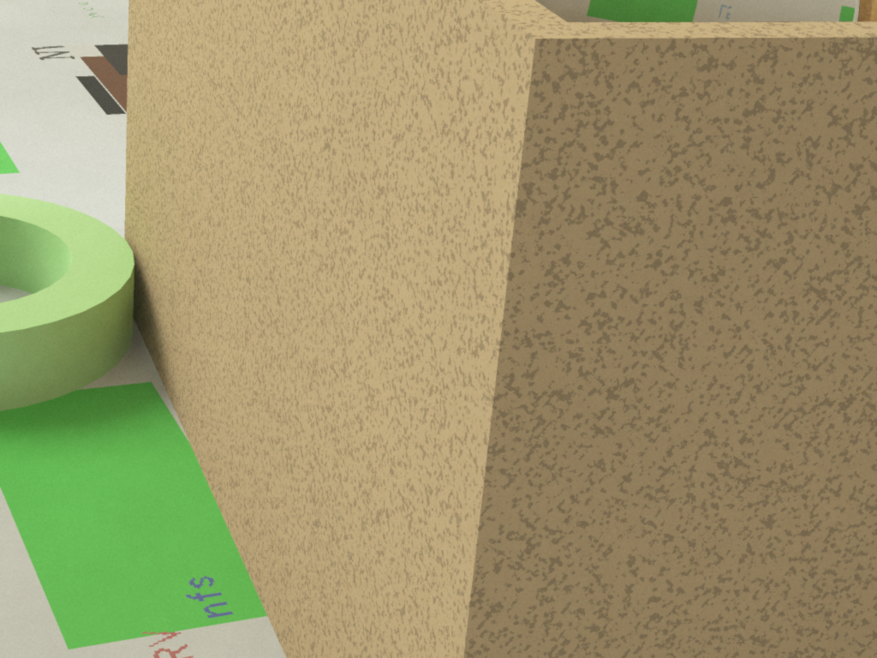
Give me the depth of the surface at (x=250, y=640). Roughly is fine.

40cm

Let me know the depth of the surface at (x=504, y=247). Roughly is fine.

26cm

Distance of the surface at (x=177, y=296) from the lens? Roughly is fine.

48cm

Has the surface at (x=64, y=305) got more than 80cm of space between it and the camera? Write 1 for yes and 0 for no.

0

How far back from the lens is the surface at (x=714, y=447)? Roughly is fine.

28cm

